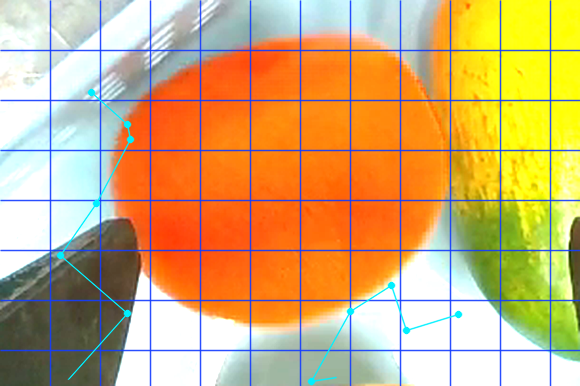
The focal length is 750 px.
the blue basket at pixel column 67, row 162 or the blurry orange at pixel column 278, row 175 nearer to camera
the blurry orange
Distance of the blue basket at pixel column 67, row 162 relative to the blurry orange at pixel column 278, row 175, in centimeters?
8.4 cm
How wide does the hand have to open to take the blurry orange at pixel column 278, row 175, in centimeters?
6.7 cm
